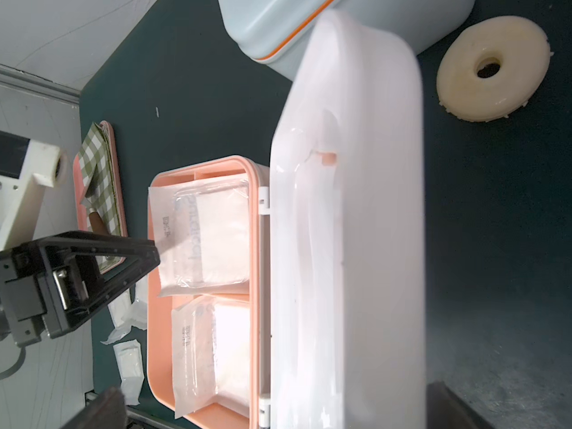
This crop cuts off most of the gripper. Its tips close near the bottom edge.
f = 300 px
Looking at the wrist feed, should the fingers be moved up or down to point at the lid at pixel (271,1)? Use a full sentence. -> In the wrist camera image, pointing straight at the lid at pixel (271,1) requires the gripper to move up.
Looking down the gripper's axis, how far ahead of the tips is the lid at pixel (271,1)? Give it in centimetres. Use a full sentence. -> The forward distance from the fingertips along the gripper's axis to the lid at pixel (271,1) is 17.4cm.
